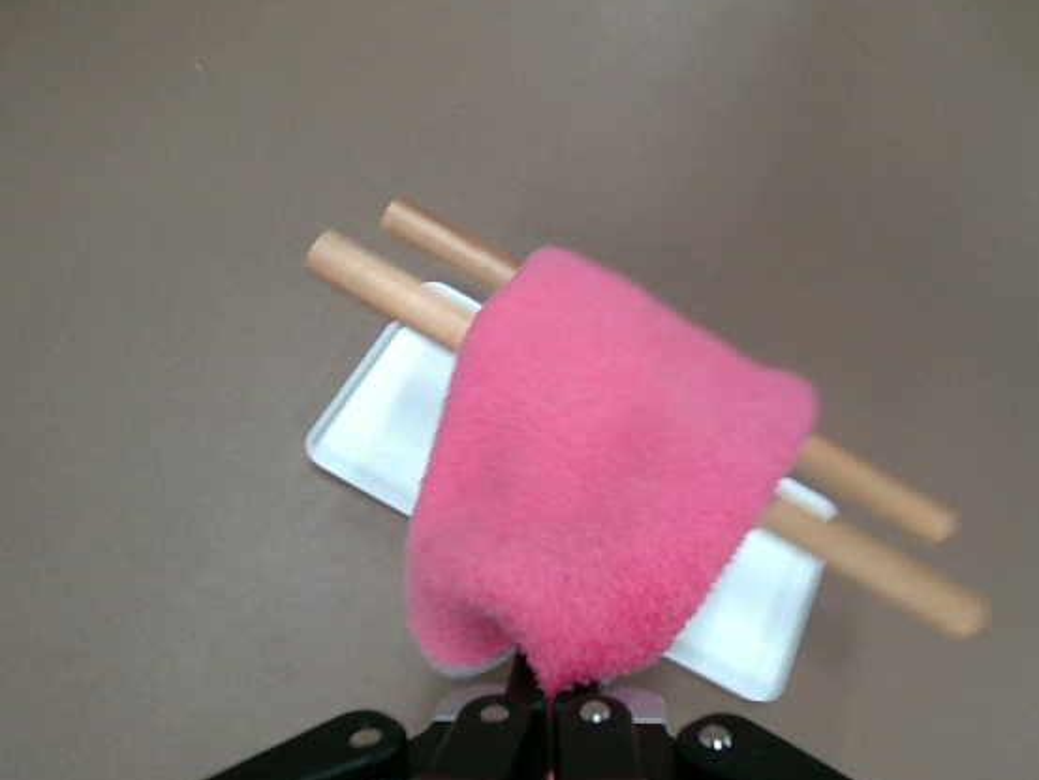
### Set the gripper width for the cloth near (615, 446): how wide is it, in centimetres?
6.7 centimetres

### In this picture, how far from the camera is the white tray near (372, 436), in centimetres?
33.2 centimetres

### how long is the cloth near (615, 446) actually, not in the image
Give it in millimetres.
100 millimetres

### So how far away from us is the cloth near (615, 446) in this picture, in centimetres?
16.2 centimetres

